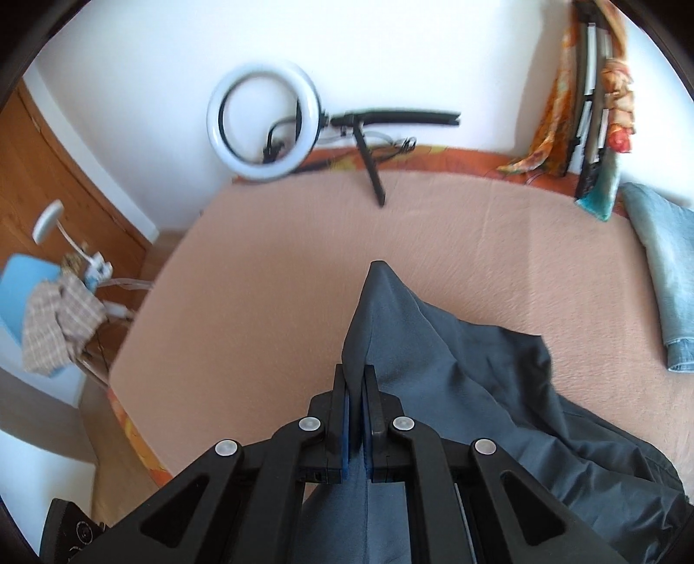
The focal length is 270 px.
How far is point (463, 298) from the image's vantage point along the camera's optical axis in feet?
0.776

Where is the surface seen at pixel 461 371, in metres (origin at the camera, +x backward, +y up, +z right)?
(-0.186, -0.055, 0.085)

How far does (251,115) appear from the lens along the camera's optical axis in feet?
1.322

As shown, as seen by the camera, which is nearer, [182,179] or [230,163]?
[230,163]

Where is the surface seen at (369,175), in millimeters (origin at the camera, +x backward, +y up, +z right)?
(-331, 165, 27)

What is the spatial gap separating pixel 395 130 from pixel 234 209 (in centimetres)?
30.5

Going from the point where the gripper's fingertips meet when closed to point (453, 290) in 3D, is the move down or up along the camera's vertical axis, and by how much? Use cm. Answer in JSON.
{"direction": "up", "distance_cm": 4.5}

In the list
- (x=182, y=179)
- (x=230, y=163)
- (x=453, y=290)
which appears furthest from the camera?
(x=182, y=179)

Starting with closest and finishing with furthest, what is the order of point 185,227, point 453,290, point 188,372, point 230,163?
point 453,290, point 188,372, point 230,163, point 185,227

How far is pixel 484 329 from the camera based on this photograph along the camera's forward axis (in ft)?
0.698

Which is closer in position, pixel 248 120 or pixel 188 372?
pixel 188 372

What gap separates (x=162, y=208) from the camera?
95.1 centimetres

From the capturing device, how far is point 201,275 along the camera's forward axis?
1.198 ft

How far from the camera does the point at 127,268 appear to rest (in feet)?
3.657

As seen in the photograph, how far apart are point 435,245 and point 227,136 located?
48.9 cm

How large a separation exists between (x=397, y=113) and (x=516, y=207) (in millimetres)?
224

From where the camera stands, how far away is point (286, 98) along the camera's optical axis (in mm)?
358

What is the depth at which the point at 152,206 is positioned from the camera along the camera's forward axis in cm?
98.6

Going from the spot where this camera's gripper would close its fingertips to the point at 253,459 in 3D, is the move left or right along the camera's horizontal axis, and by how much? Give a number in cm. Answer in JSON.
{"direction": "left", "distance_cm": 2.9}

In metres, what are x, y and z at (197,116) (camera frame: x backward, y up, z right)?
(-0.430, 0.414, -0.344)

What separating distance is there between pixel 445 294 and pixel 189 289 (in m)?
0.357

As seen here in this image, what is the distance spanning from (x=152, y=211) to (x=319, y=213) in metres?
1.230

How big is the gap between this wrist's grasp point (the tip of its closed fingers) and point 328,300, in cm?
15.5

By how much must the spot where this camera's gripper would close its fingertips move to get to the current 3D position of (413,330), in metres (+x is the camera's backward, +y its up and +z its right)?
(-0.034, 0.017, 0.039)

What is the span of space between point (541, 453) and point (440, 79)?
1.476ft

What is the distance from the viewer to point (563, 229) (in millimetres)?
232
